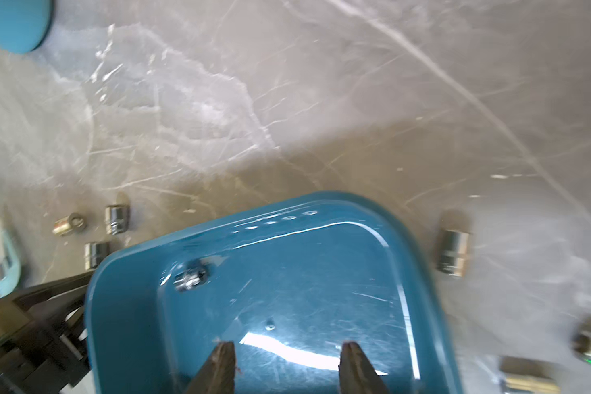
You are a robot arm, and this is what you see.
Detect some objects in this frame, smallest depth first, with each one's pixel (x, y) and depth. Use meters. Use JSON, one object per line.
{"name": "silver metal socket", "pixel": [452, 260], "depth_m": 0.167}
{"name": "silver metal socket", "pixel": [196, 274], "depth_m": 0.236}

